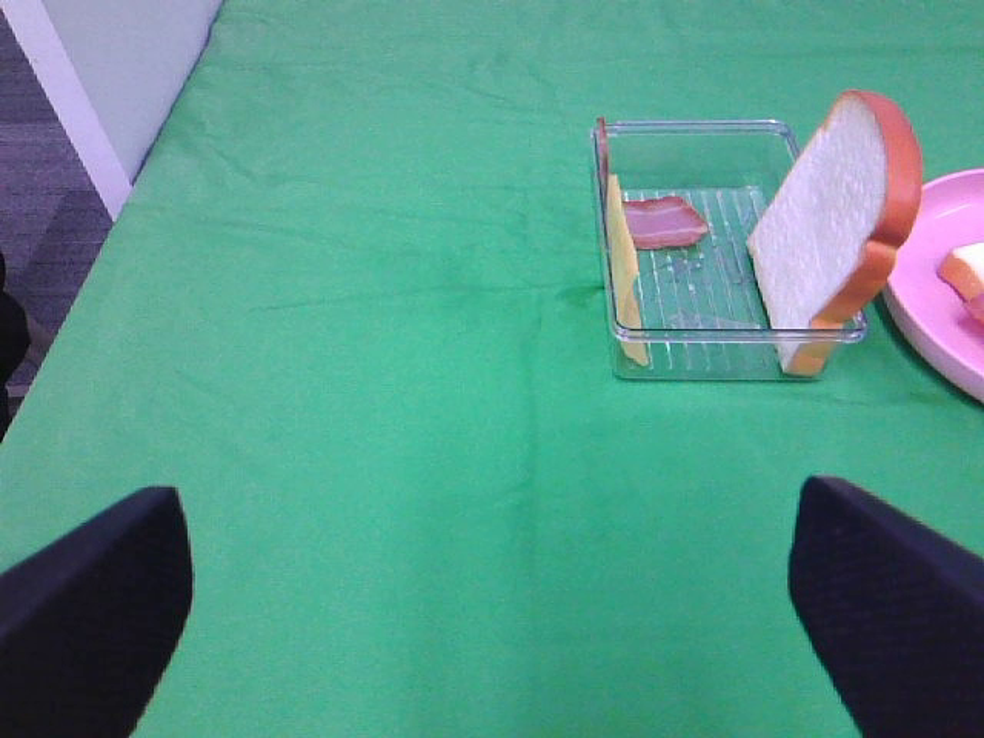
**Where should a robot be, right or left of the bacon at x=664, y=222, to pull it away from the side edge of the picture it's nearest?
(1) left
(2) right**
(1) left

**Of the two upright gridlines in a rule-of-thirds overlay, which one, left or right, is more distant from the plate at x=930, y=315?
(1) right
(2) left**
(2) left

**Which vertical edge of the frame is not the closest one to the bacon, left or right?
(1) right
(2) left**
(2) left

